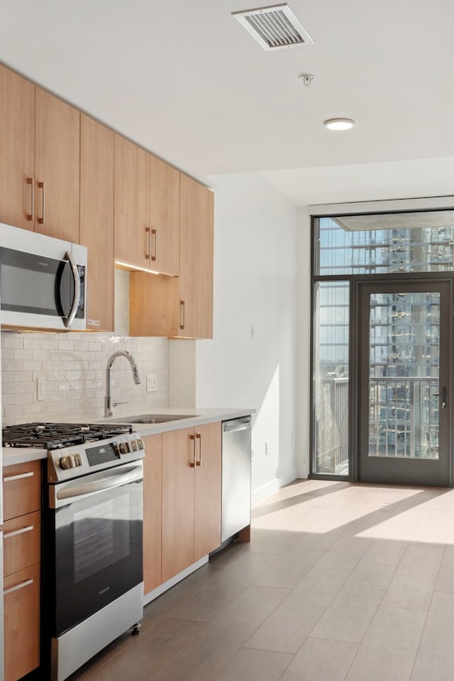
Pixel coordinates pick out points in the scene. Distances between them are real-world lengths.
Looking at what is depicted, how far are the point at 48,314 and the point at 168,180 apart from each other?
162 centimetres

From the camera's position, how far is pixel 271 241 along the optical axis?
6.87 meters

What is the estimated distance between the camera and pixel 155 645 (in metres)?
3.15

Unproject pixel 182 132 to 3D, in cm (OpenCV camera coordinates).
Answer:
(-24, -112, 396)

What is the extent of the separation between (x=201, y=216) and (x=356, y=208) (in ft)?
9.77

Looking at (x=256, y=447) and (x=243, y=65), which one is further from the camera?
(x=256, y=447)

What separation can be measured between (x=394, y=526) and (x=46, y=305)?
135 inches

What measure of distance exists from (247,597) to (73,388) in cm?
147

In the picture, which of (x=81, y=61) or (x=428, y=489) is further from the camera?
(x=428, y=489)

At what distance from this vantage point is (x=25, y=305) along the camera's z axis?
3.07 m

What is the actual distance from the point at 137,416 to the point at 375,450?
370 centimetres

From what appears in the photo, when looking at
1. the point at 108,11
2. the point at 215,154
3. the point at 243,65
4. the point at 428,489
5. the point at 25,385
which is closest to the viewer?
the point at 108,11

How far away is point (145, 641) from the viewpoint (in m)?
3.19

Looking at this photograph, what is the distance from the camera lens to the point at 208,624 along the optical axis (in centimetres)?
341

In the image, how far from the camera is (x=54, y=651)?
2680 millimetres

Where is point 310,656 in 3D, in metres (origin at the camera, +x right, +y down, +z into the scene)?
(0.35, 1.34, 3.05)

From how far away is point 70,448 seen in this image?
283 cm

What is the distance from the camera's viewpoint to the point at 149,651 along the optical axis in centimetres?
309

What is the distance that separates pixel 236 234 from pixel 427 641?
361 cm

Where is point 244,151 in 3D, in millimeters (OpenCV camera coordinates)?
(104, -1112, 4329)

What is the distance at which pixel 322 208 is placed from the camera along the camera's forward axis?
7698 mm

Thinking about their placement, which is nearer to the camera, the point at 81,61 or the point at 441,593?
the point at 81,61

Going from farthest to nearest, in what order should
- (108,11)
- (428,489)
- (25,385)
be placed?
1. (428,489)
2. (25,385)
3. (108,11)
